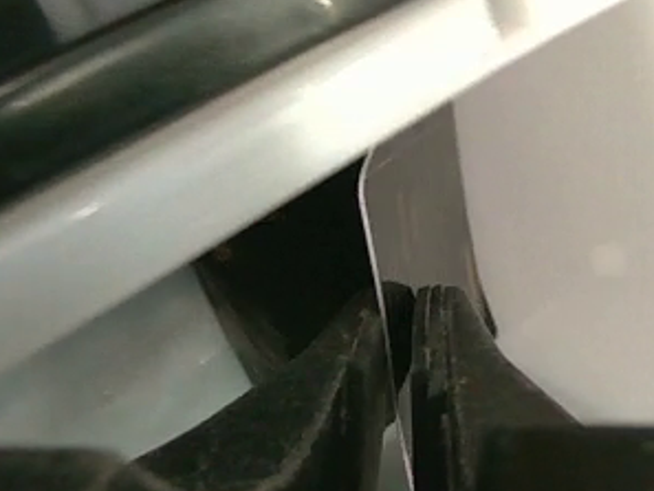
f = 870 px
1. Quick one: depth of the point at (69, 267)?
Depth: 7.6 centimeters.
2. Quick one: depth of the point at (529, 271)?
Depth: 17.2 centimeters.
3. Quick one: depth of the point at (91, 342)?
Depth: 16.4 centimeters.
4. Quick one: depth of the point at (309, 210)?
Depth: 15.8 centimeters.
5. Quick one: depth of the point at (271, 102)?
Depth: 8.0 centimeters.
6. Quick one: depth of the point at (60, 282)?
Depth: 7.6 centimeters.
